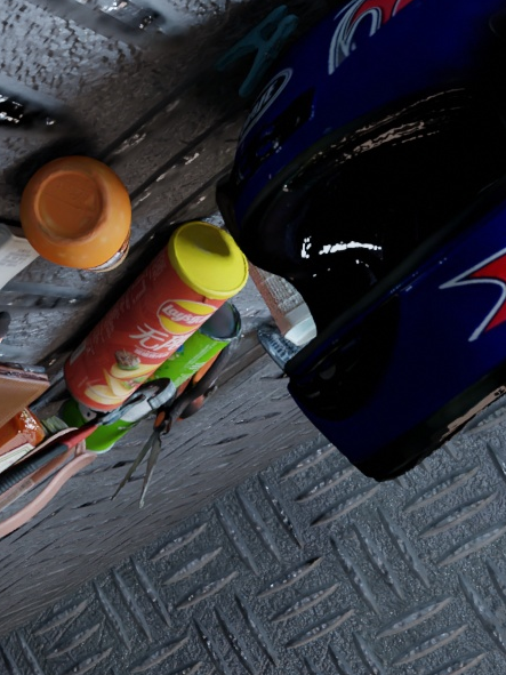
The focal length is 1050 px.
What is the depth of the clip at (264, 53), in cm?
61.5
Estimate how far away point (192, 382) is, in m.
1.170
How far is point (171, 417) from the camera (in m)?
1.074
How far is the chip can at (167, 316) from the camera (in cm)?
91.4
